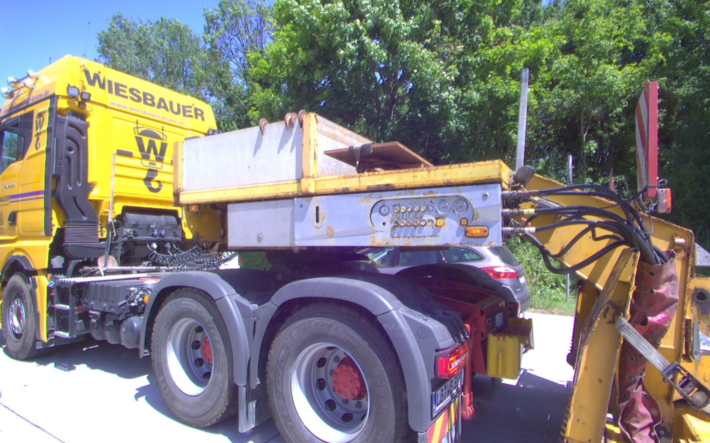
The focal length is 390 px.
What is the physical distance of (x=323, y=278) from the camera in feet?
11.3

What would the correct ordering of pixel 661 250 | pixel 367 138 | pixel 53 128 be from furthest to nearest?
pixel 53 128 > pixel 367 138 > pixel 661 250

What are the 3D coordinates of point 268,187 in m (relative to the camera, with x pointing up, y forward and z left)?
(0.21, 2.55, 0.56)

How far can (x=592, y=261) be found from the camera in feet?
7.15

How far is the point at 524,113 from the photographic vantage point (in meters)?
2.31

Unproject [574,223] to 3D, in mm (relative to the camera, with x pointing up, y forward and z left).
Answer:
(-10, 2193, -1213)

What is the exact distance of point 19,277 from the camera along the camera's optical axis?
4704 millimetres

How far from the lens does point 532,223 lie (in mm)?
2103

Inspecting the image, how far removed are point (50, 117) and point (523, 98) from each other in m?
5.08

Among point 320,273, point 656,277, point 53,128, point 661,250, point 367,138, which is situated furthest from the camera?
point 53,128

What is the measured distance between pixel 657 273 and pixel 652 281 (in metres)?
0.04

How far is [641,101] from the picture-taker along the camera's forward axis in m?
1.80

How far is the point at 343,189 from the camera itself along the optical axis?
2.34m

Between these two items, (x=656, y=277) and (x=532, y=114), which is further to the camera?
(x=532, y=114)

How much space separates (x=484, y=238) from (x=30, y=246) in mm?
5248

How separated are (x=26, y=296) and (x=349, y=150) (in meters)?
4.51

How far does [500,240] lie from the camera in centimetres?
213

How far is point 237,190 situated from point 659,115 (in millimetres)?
2406

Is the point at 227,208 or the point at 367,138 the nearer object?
the point at 367,138

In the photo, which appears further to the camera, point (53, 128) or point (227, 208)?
point (53, 128)

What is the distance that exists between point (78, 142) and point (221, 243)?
272cm

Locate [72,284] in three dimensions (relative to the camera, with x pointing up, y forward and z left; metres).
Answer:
(-0.64, 4.11, 3.00)

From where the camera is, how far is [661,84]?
164 centimetres
